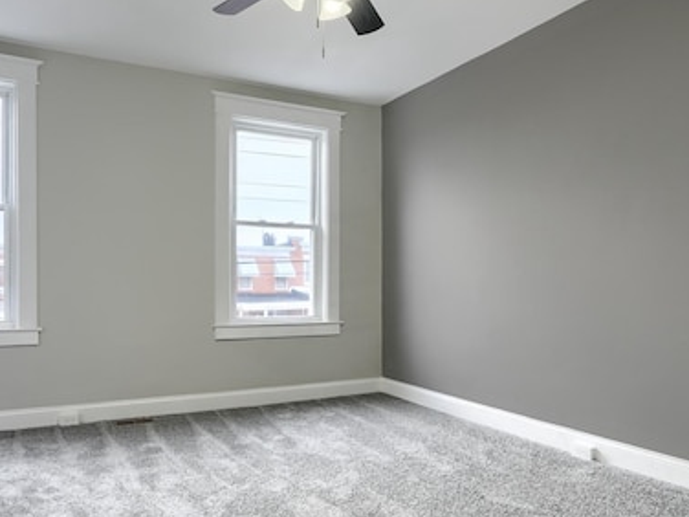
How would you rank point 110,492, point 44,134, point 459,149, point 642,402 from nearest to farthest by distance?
point 110,492 → point 642,402 → point 44,134 → point 459,149

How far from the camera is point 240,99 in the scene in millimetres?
4209

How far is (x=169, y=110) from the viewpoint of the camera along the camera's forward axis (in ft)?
12.9

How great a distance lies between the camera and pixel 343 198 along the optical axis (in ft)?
15.4

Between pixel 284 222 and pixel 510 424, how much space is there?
2.30 meters

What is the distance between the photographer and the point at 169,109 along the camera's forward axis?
3.92 meters

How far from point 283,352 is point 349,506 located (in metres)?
2.10

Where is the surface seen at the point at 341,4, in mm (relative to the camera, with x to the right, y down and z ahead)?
(-25, -1094, 2368)

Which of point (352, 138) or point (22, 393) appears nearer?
point (22, 393)

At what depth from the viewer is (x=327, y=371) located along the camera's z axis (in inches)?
178

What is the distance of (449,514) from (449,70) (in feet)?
10.3

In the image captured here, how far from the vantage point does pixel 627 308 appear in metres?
3.01

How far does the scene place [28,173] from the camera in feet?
11.1

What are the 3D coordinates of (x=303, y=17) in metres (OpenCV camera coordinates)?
(-0.26, -1.44, 3.25)

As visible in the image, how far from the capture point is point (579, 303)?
3.24 metres

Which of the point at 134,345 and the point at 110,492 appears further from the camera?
the point at 134,345

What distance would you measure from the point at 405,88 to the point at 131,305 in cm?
280

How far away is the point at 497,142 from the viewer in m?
3.81

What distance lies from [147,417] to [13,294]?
4.10 ft

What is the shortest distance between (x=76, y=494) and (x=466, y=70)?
3688mm

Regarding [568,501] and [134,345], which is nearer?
[568,501]

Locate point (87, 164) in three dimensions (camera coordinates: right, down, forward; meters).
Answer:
(-1.81, -0.66, 3.59)

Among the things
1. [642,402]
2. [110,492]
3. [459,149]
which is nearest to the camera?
[110,492]
